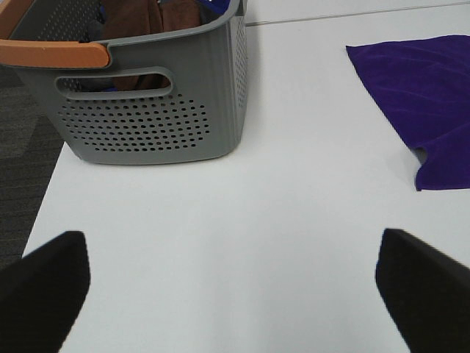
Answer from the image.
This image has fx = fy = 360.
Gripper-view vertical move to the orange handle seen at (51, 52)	up
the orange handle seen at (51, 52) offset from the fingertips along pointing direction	259 mm
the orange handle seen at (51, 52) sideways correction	left: 168 mm
